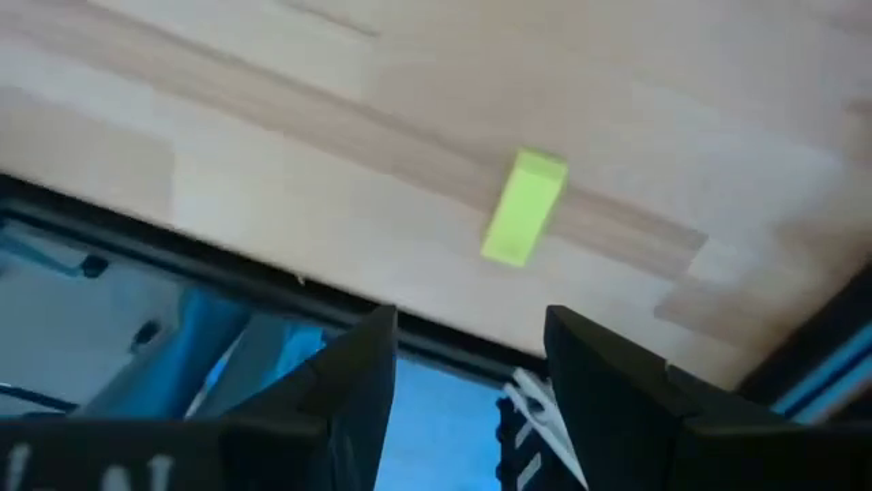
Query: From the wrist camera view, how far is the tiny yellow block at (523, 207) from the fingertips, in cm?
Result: 8.4cm from the fingertips.
